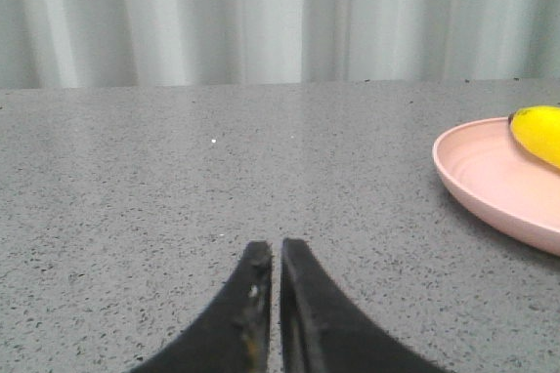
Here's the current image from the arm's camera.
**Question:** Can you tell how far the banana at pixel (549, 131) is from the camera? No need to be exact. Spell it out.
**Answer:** Thirty-five centimetres

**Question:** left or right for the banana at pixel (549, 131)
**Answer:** Right

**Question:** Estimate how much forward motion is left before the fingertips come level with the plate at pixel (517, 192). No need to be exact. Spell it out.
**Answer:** Twenty-one centimetres

